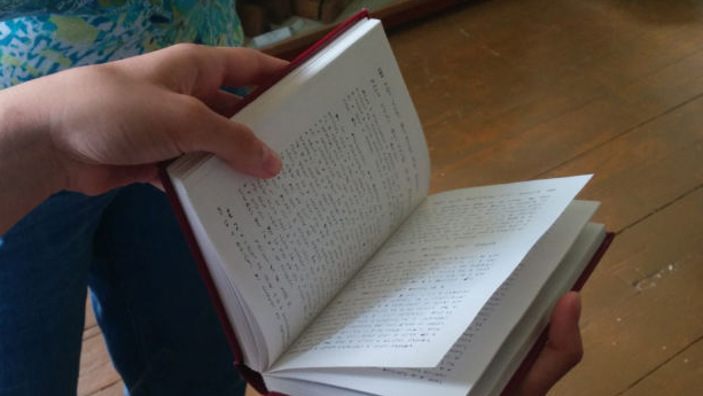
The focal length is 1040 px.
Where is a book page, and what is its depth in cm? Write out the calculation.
Pixel: (313, 187)
Endpoints: (237, 332), (392, 53)
Span in pixels = sqrt((392 - 237)^2 + (332 - 53)^2) = 319 px
Actual span ≈ 15.9 cm
Depth = focal length * actual span / span in pixels = 1040 * 15.9 / 319 = 51.8 cm
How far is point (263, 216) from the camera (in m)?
0.50
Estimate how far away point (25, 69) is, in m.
0.51
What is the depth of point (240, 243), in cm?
48.5
